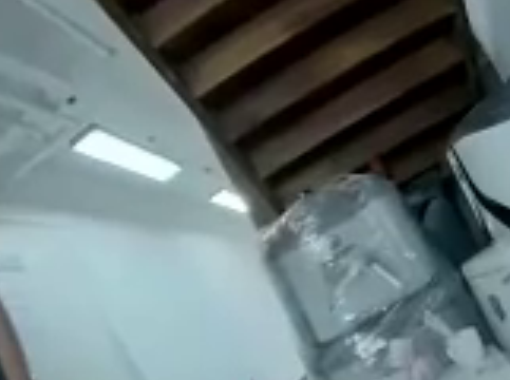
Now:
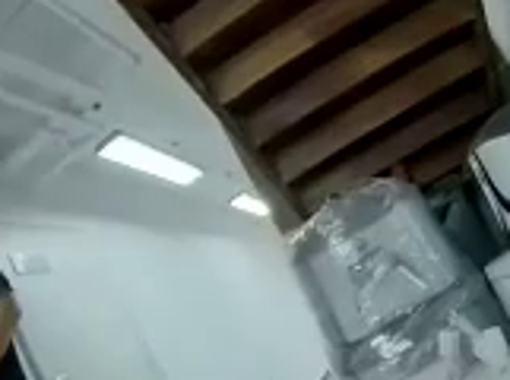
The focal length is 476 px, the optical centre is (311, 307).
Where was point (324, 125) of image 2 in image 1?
[301, 119]
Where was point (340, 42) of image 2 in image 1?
[317, 35]
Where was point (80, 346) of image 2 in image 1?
[54, 345]
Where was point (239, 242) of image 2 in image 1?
[215, 238]
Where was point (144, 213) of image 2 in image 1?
[118, 209]
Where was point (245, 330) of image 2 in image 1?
[224, 328]
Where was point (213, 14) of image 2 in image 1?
[187, 5]
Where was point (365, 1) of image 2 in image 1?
out of view
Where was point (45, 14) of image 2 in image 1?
[17, 5]
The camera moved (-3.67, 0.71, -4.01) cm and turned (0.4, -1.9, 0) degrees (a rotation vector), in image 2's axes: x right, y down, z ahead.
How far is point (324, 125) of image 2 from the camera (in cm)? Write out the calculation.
Match in image 1: (301, 119)
Lens distortion: too large to triangulate
Estimated depth ≈ 226.8 cm
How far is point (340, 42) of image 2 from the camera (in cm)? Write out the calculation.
Match in image 1: (317, 35)
Lens distortion: too large to triangulate
Estimated depth ≈ 192.6 cm
